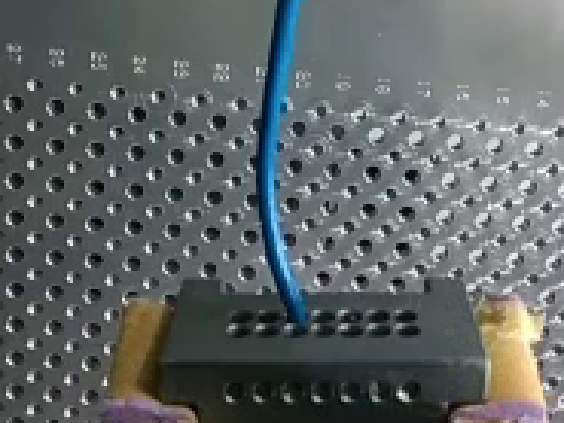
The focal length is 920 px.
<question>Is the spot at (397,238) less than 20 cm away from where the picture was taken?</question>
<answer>no</answer>
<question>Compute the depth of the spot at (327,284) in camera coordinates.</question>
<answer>approx. 48.6 cm</answer>
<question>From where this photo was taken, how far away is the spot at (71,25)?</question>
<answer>approx. 44.6 cm</answer>
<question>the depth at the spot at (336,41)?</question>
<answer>approx. 44.6 cm</answer>
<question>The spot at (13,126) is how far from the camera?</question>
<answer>approx. 46.2 cm</answer>
